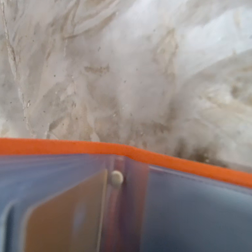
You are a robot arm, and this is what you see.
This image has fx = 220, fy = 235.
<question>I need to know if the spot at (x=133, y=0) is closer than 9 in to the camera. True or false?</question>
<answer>true</answer>
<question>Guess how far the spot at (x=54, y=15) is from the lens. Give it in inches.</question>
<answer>roughly 5.6 in</answer>
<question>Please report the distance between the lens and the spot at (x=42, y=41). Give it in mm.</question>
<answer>roughly 149 mm</answer>
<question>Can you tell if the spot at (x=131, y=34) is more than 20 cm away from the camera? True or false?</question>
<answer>false</answer>
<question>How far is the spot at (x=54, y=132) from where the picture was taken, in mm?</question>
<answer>roughly 136 mm</answer>
